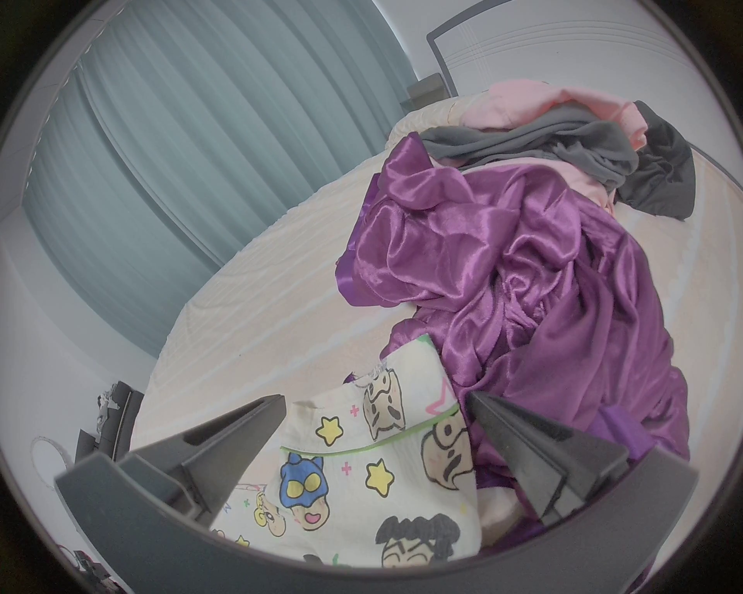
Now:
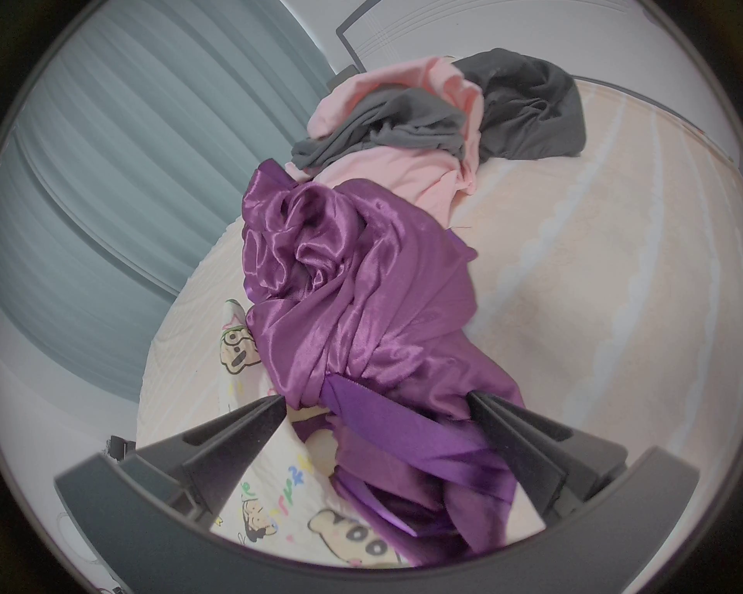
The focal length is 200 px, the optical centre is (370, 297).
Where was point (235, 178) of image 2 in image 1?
[302, 162]
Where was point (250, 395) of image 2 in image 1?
[393, 444]
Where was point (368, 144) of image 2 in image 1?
[549, 154]
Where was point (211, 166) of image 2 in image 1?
[281, 147]
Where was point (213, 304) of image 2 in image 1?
[270, 285]
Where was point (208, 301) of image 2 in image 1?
[264, 280]
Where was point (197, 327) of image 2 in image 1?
[247, 305]
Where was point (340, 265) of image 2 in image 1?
moved
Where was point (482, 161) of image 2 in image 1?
[612, 203]
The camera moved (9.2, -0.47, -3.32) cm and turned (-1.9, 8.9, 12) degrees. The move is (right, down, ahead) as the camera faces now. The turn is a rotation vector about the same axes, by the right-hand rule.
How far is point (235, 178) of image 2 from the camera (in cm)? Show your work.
In image 1: (302, 162)
Lens distortion: too large to triangulate
Depth ≈ 92.0 cm
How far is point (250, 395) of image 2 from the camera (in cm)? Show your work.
In image 1: (393, 444)
Lens distortion: too large to triangulate
Depth ≈ 11.5 cm
